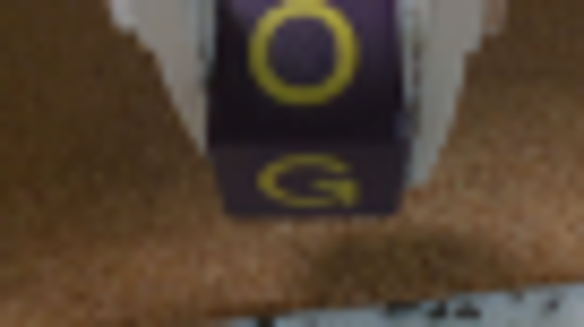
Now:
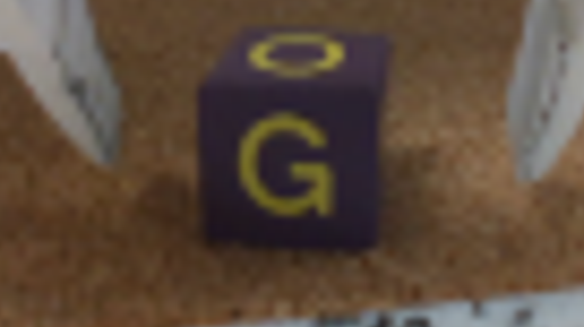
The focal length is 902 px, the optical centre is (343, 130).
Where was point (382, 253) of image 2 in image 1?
[435, 254]
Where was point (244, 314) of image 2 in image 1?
[328, 302]
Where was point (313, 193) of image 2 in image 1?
moved
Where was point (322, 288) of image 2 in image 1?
[390, 280]
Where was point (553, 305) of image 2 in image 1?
[577, 294]
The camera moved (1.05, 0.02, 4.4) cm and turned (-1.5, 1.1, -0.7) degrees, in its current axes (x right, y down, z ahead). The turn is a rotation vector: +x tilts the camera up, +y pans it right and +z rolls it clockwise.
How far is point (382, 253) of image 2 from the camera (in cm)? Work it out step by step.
Match in image 1: (435, 254)
Lens distortion: small
Corrected for the turn = (435, 254) rotated by (1.5, -1.1, 0.7) degrees = (416, 231)
Shift in x = 416 - 382 = 34 px
Pixels from centre = 416 - 343 = 73 px
Depth = (focal length * move right - pixels from centre * move ahead) / shift = (902 * 1.05 - 73 * 4.4) / 34 = (947.1 - 321.2) / 34 = 625.9 / 34 = 18.4 cm
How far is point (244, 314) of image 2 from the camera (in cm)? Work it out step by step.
Match in image 1: (328, 302)
Lens distortion: small
Corrected for the turn = (328, 302) rotated by (1.5, -1.1, 0.7) degrees = (309, 277)
Shift in x = 309 - 244 = 65 px
Pixels from centre = 309 - 343 = -34 px
Depth = (focal length * move right - pixels from centre * move ahead) / shift = (902 * 1.05 - (-34) * 4.4) / 65 = (947.1 - (-149.6)) / 65 = 1096.7 / 65 = 16.9 cm
